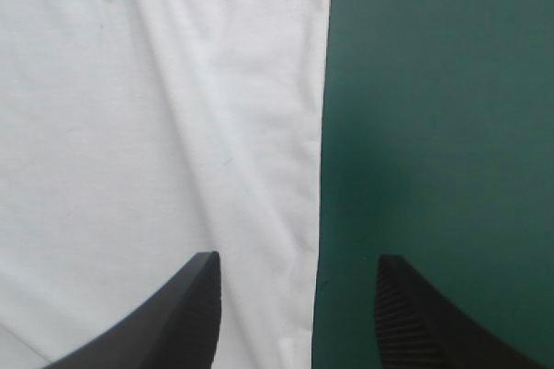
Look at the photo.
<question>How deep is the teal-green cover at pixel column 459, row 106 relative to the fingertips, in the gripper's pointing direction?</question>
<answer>Roughly 126 millimetres</answer>
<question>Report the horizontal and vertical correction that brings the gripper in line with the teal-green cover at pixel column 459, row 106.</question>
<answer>83 millimetres to the right; 20 millimetres up</answer>
